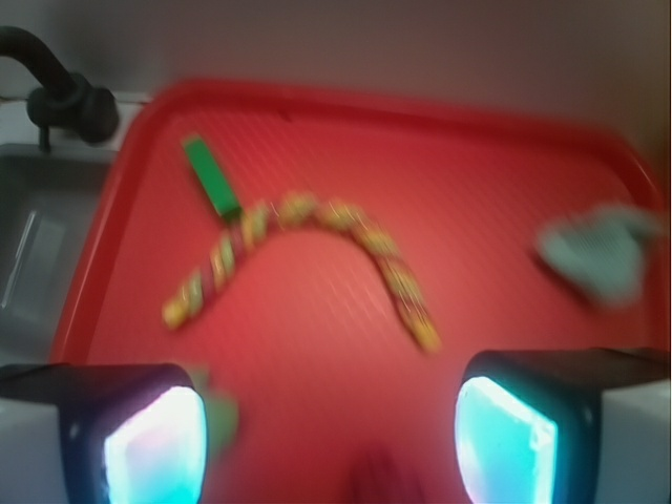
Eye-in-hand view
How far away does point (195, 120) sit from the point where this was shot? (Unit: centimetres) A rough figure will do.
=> 29 cm or so.
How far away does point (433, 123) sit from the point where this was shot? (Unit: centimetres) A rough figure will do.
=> 28 cm or so.
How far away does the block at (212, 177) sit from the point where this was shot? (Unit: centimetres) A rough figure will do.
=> 26 cm or so.
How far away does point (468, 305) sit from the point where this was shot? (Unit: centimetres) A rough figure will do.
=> 25 cm or so.
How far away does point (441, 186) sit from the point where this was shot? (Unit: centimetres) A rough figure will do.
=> 27 cm or so.
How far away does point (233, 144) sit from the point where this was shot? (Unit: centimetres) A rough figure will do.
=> 29 cm or so.
